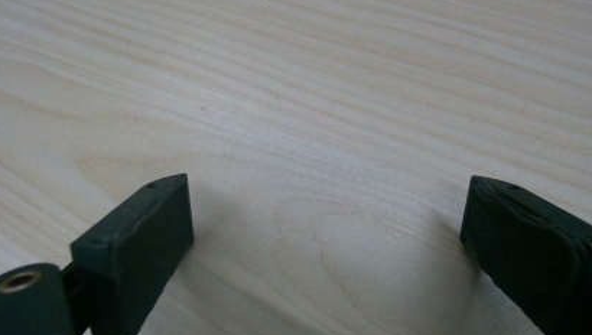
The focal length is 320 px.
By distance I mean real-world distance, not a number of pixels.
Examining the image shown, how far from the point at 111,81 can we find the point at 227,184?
0.239 feet

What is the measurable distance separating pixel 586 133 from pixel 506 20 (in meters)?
0.07

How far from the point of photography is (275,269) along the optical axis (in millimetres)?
97

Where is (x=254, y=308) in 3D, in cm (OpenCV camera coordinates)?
(-1.2, 4.1, 9.2)

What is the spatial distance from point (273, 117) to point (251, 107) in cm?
1.0

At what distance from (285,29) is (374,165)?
0.265 feet

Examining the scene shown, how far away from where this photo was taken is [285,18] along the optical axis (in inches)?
6.01

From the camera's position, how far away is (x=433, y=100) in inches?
5.02

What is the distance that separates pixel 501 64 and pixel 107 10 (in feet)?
0.62

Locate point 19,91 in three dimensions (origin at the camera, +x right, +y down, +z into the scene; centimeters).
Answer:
(-11.6, -3.2, 13.2)

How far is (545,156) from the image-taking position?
0.376 feet

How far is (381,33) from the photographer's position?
0.482ft

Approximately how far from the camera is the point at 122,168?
0.11 m

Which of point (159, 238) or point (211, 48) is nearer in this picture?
point (159, 238)

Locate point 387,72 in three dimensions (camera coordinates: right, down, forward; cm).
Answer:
(4.0, -4.1, 13.5)

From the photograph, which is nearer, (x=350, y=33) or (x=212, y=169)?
(x=212, y=169)

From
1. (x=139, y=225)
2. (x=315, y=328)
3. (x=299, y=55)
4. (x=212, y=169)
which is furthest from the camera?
(x=299, y=55)

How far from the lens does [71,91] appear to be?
0.431 feet

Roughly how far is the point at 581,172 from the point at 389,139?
69mm

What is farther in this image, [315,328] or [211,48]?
[211,48]

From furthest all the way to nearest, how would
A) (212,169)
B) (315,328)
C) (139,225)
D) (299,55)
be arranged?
(299,55) > (212,169) > (315,328) > (139,225)

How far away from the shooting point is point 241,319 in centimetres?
9.0

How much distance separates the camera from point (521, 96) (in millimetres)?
128
